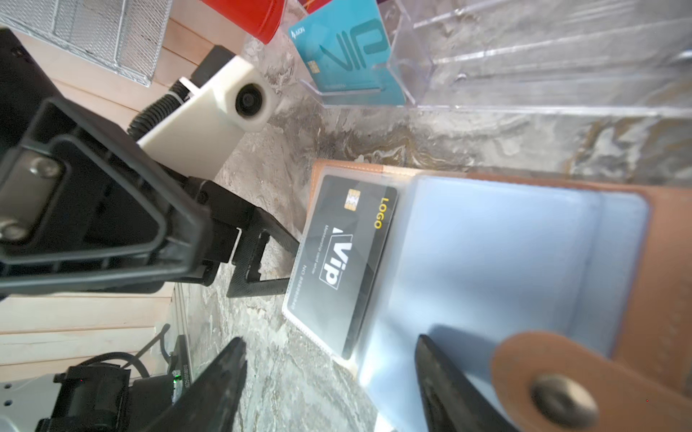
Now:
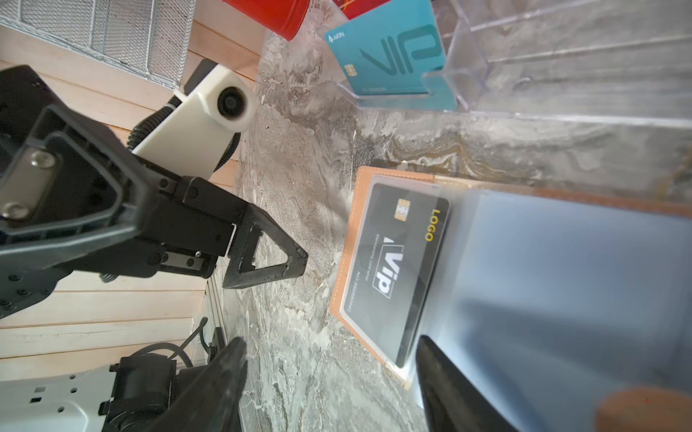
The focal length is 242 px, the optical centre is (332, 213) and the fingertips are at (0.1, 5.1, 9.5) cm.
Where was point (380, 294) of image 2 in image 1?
[327, 286]
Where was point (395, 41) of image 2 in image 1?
[349, 36]
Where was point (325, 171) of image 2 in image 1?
[291, 168]
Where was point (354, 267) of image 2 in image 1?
[301, 261]
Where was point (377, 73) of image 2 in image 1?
[336, 69]
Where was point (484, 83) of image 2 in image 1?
[429, 80]
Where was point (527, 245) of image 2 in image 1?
[459, 225]
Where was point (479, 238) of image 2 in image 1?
[419, 222]
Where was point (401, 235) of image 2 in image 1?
[350, 224]
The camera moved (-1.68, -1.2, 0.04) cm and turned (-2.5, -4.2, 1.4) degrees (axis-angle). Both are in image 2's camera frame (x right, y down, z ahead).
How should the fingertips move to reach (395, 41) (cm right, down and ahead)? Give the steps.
In image 1: (349, 36)
Lens distortion: small
With the camera's turn undone = (349, 36) rotated by (2.5, 4.2, -1.4) degrees = (363, 17)
Shift in x = 363 - 395 = -32 px
Pixels from centre = 363 - 332 = 31 px
Depth = (focal length * move right - pixels from centre * move ahead) / shift = (242 * (-1.68) - 31 * 0.04) / (-32) = (-406.56 - 1.24) / (-32) = -407.8 / (-32) = 12.7 cm
Right of the camera ~ 3.4 cm
Down from the camera ~ -8.4 cm
From the fingertips = (right, down, depth) - fingertips = (3.4, -8.4, 12.7) - (0.1, 5.1, 9.5) = (3.3, -13.5, 3.2) cm
Between the fingers? no
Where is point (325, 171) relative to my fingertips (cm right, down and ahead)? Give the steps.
In image 1: (291, 168)
Lens distortion: small
With the camera's turn undone = (291, 168) rotated by (2.5, 4.2, -1.4) degrees = (308, 158)
Shift in x = 308 - 325 = -17 px
Pixels from centre = 308 - 332 = -24 px
Depth = (focal length * move right - pixels from centre * move ahead) / shift = (242 * (-1.68) - (-24) * 0.04) / (-17) = (-406.56 - (-0.96)) / (-17) = -405.6 / (-17) = 23.9 cm
Right of the camera ~ -0.7 cm
Down from the camera ~ -3.9 cm
From the fingertips = (right, down, depth) - fingertips = (-0.7, -3.9, 23.9) - (0.1, 5.1, 9.5) = (-0.8, -9.0, 14.4) cm
Between the fingers? no
